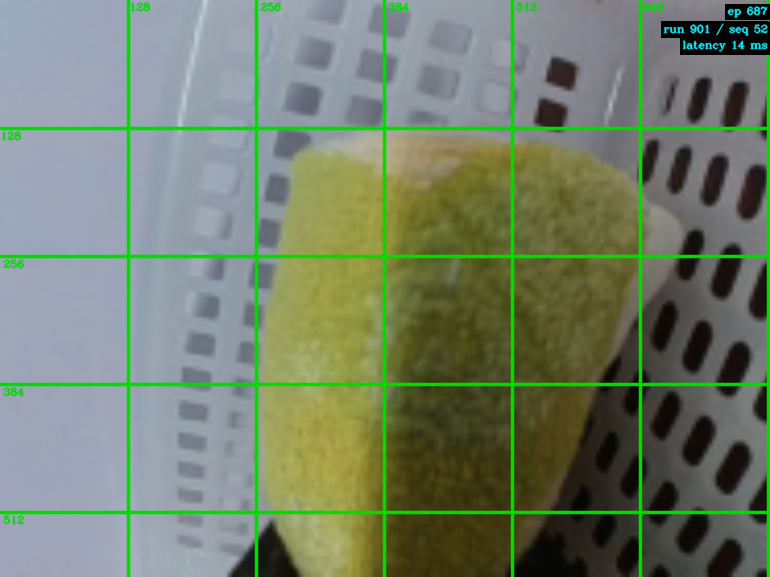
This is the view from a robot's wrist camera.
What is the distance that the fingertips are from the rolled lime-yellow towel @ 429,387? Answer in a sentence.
I estimate 0.052 m.
